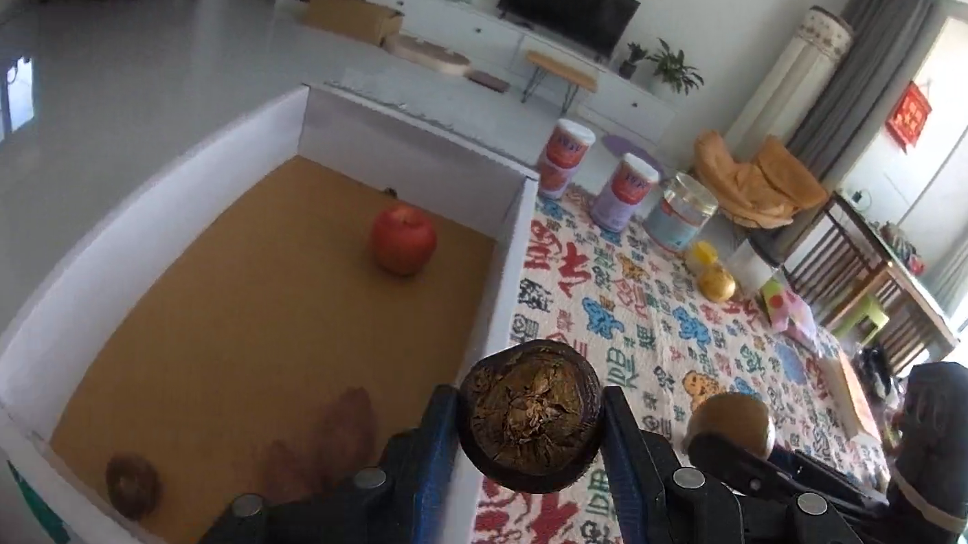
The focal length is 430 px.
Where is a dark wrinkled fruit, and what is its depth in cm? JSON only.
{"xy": [529, 402], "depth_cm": 10.6}
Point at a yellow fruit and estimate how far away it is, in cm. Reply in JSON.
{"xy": [716, 284], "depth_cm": 66.1}
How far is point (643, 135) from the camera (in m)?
2.83
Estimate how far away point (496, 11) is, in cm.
250.7
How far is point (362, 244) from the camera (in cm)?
42.0
